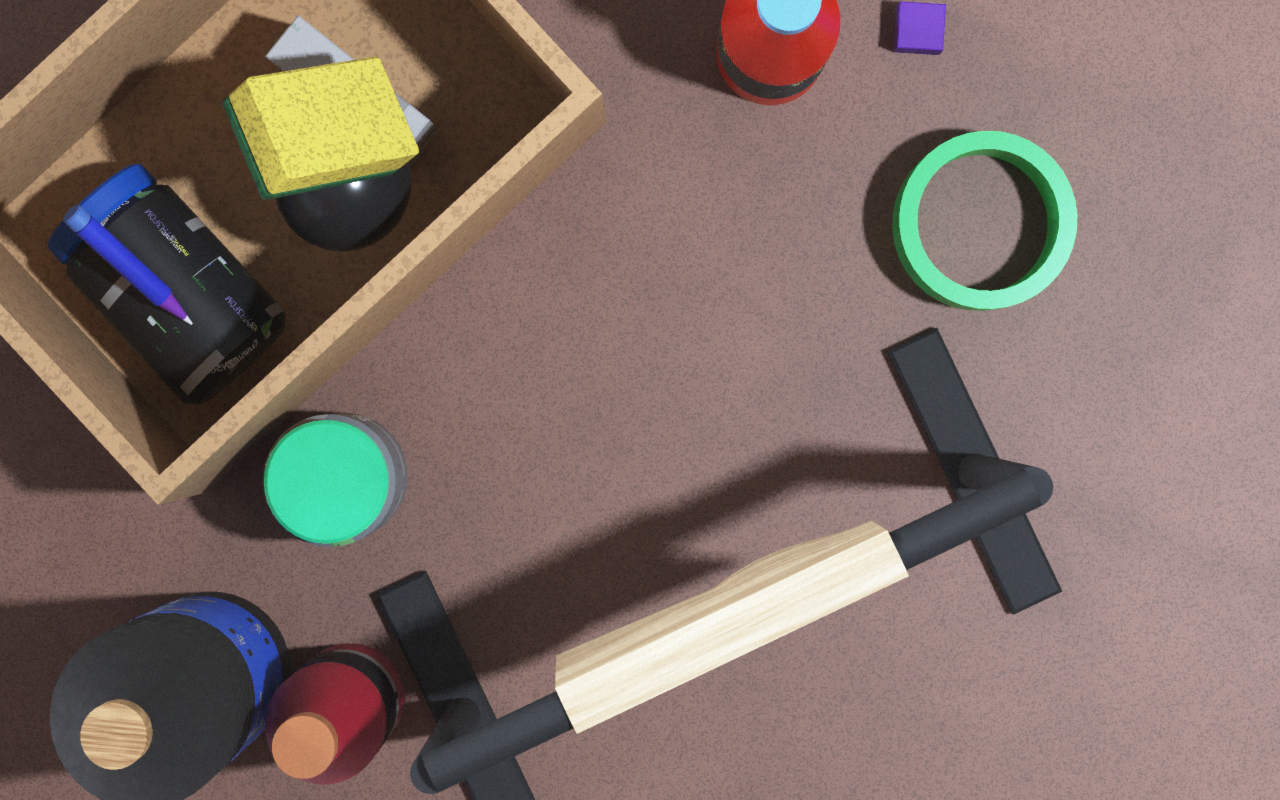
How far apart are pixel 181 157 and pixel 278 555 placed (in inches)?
8.87

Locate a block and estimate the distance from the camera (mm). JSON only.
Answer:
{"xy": [919, 28], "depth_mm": 1674}

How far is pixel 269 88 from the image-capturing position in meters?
1.513

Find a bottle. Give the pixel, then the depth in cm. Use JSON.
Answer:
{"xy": [167, 697], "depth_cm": 143.0}

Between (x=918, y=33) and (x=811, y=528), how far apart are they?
0.277 metres

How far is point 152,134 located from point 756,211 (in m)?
0.335

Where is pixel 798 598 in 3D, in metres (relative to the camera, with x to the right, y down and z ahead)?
(0.073, 0.092, 1.427)

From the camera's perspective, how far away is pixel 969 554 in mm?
1701

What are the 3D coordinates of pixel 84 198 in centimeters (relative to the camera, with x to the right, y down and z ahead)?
(-30.5, -11.1, 169.8)

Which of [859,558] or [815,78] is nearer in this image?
[859,558]

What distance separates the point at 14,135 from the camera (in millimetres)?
1567

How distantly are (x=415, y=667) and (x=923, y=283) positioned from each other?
34.7cm

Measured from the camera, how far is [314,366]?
1563 millimetres

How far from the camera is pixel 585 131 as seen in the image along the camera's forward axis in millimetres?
1642

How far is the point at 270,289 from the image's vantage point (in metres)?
1.698

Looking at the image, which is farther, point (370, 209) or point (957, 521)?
point (370, 209)

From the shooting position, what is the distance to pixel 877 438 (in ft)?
5.580

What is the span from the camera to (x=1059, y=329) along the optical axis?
1700mm
